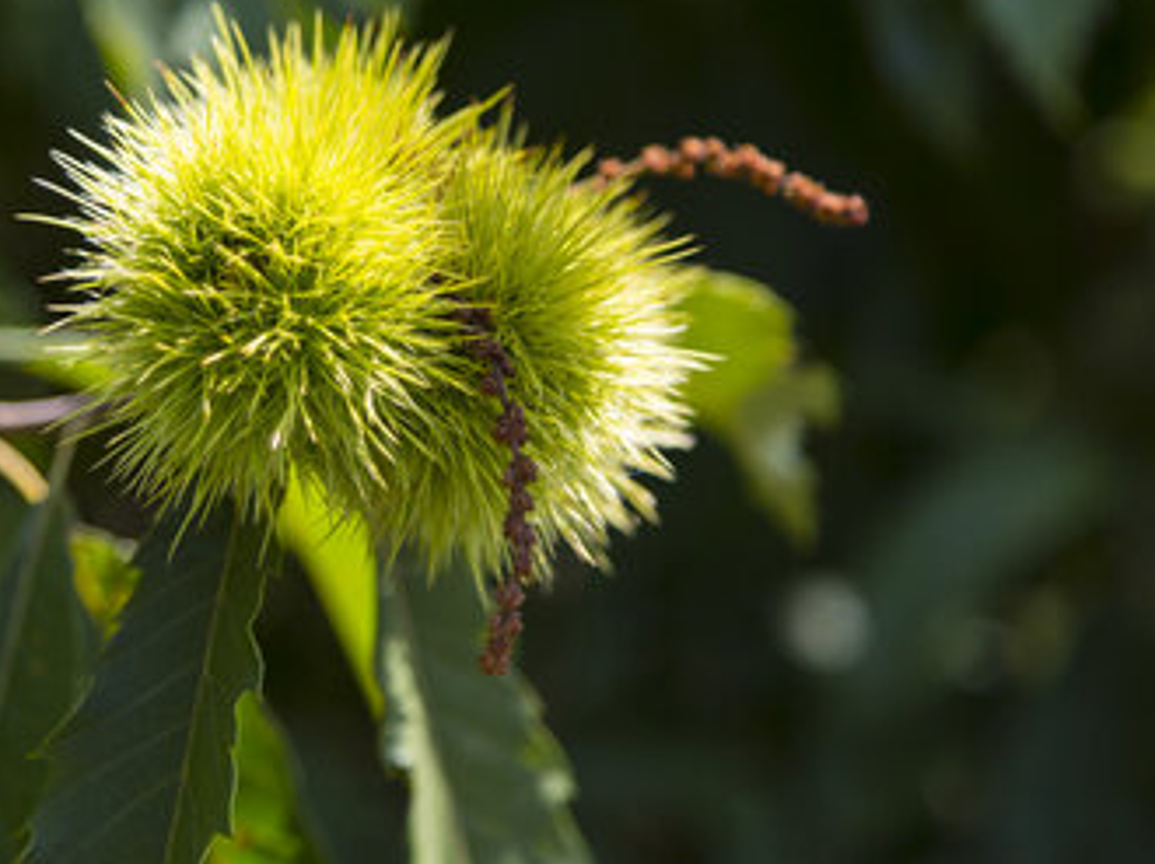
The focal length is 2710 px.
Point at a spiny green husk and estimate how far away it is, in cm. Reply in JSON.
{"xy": [362, 292], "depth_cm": 34.0}
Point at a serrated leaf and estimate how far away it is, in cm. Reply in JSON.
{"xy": [757, 393], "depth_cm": 45.7}
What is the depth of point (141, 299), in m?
0.345
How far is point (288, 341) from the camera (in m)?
0.340
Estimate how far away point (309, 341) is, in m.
0.339
